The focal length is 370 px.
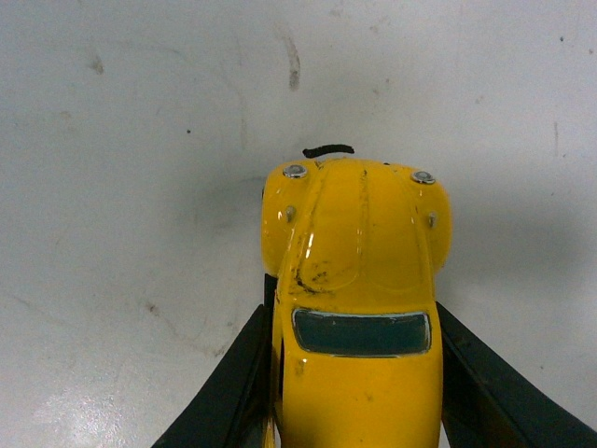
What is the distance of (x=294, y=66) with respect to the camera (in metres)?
0.105

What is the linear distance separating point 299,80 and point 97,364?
9.9 cm

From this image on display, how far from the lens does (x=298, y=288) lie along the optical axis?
0.078 meters

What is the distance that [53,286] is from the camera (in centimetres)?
10.1

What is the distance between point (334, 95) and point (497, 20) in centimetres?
5.7

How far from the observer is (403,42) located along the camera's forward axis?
0.358 ft

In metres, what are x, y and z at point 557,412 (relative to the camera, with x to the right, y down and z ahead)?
(0.043, 0.030, 0.061)

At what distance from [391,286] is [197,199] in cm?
5.8

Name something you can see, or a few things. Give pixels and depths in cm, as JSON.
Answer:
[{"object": "toy", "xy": [359, 281], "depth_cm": 7.7}]

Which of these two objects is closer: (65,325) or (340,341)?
(340,341)

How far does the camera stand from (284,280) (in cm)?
7.9

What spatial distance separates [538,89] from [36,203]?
0.153 m

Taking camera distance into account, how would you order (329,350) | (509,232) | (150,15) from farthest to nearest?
(509,232)
(150,15)
(329,350)

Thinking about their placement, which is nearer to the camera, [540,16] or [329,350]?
[329,350]

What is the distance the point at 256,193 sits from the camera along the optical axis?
0.340 ft

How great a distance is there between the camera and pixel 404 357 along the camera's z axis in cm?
7.1

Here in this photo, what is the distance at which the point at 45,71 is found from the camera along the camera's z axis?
0.319ft

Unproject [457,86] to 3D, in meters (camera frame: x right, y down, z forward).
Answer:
(0.049, -0.043, 0.113)
